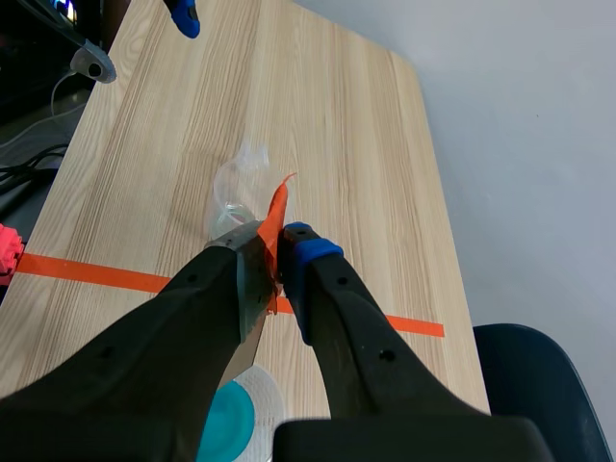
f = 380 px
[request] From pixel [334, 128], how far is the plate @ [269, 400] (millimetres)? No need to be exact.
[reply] 457 mm.
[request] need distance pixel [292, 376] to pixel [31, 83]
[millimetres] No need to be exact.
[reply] 1311 mm.
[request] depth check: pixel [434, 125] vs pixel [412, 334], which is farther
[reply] Pixel [434, 125].
